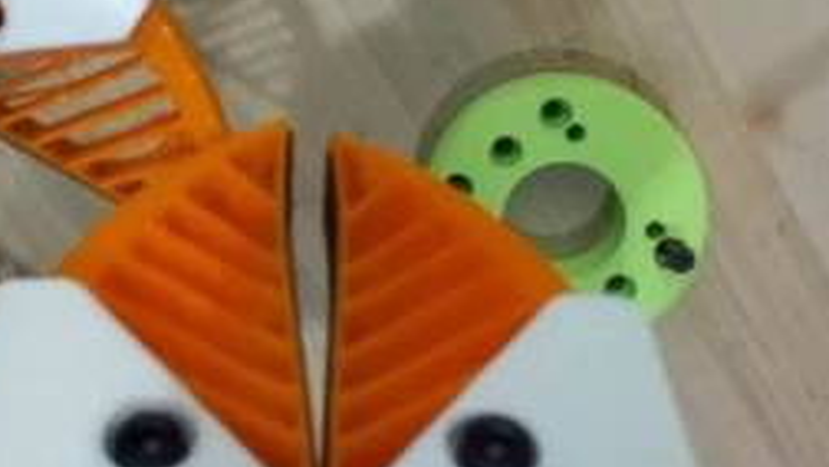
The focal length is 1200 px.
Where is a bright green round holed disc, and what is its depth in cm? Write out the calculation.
Location: (554, 116)
Edges: (486, 93), (697, 265)
Size in the image = √((697 − 486)² + (265 − 93)²) = 272 px
Real size ≈ 8.3 cm
Depth = focal length × real size ÷ size in the image = 1200 × 8.3 ÷ 272 = 36.6 cm
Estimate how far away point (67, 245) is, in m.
0.415
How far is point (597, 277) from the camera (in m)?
0.378
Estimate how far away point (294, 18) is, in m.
0.390
